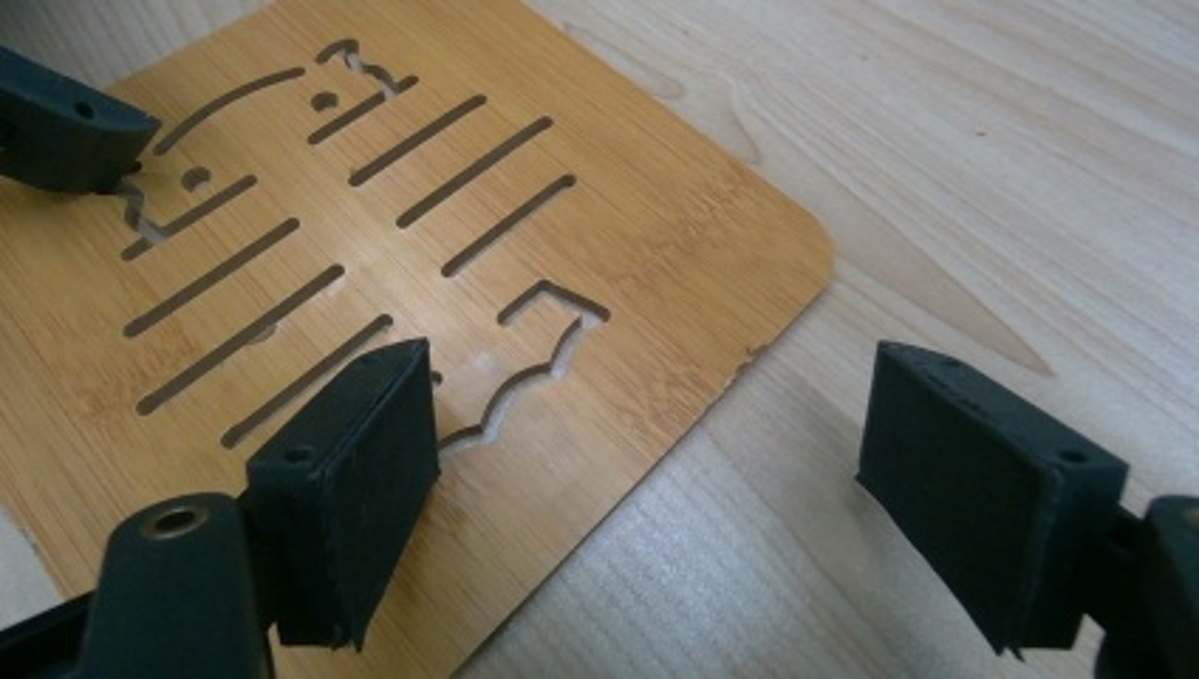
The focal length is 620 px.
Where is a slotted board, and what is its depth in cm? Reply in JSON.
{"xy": [414, 176], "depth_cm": 13.1}
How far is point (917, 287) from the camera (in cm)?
12.6
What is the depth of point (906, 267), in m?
0.128
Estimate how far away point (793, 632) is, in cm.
9.7
